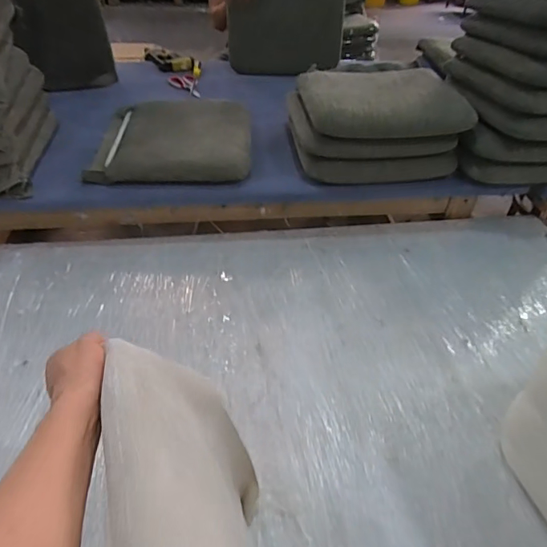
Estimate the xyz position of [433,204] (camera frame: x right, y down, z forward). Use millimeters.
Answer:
(490, -210, 1393)

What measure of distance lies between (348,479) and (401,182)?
0.83 meters

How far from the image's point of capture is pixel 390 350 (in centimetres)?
102.8

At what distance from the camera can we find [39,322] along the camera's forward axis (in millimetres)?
1057

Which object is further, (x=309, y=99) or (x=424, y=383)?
(x=309, y=99)

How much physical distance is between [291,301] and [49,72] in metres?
1.15

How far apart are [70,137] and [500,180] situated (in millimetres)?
1291

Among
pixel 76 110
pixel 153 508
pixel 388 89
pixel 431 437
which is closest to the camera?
pixel 153 508

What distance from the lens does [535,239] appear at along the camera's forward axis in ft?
4.33

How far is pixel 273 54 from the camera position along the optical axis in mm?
1717

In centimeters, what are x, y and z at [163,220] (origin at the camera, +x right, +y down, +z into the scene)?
(-31.5, -15.2, 129.9)

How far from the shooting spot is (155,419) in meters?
0.45

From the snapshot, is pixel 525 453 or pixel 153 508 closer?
pixel 153 508

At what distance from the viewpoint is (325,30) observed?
169.9cm

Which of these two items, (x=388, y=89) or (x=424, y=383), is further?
(x=388, y=89)

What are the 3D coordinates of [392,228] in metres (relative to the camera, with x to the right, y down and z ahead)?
(0.351, -0.131, 1.342)

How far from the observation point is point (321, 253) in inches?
49.61

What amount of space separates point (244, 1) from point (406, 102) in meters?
0.83

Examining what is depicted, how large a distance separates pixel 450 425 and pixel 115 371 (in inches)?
27.53

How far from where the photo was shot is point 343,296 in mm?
1151

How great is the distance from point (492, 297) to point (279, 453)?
66.6cm

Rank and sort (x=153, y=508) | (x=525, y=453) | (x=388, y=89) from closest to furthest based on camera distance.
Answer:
(x=153, y=508) < (x=525, y=453) < (x=388, y=89)

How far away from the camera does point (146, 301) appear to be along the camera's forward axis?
111.7 centimetres
